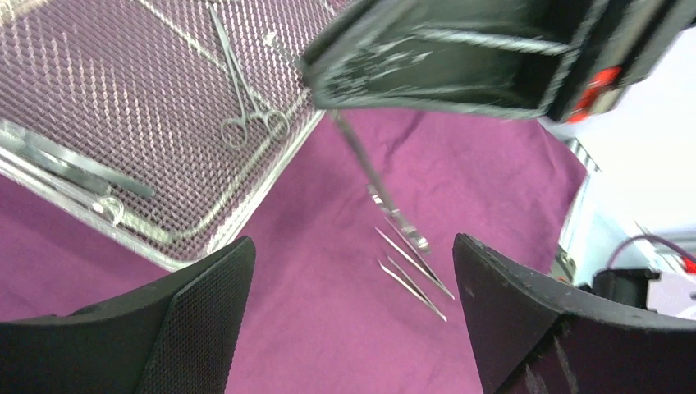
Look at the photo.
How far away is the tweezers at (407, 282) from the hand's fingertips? 26.9 cm
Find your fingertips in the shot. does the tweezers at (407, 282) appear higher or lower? Lower
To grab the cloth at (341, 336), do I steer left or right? Left
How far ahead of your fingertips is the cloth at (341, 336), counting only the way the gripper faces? 3.9 cm
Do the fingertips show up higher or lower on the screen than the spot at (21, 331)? Higher
